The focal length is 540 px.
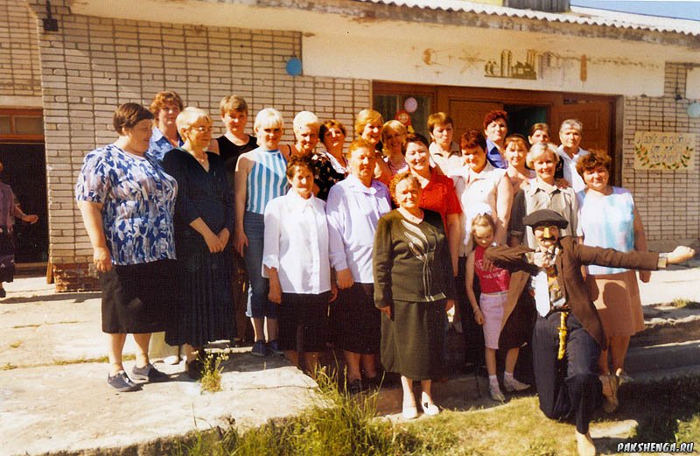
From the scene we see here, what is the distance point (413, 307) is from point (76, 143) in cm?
468

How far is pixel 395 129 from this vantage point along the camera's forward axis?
4.03m

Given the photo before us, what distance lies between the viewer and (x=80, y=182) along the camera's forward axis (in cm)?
299

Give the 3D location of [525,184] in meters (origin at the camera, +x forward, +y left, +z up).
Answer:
(3.93, -1.28, 0.32)

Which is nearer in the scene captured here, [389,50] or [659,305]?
[659,305]

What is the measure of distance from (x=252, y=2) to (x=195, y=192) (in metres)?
3.18

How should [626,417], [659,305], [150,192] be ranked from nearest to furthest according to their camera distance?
[150,192]
[626,417]
[659,305]

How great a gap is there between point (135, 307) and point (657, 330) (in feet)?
14.6

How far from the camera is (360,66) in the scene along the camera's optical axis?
285 inches

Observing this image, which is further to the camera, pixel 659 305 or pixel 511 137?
pixel 659 305

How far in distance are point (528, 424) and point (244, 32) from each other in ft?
18.0

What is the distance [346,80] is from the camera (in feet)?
23.6

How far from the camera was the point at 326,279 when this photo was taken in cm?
355

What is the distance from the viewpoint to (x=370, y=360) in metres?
3.76

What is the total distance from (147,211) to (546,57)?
6994 mm

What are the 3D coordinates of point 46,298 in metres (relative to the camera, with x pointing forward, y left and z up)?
(6.04, 3.40, -0.79)

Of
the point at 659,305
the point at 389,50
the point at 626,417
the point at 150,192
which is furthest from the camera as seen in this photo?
the point at 389,50

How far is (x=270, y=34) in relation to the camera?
680 cm

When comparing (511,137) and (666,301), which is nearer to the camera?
(511,137)

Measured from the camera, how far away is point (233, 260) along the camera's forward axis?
158 inches

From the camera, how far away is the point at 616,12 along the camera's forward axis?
1217cm

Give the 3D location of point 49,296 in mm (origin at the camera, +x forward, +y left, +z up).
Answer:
(6172, 3445, -782)

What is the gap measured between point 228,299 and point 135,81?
392cm
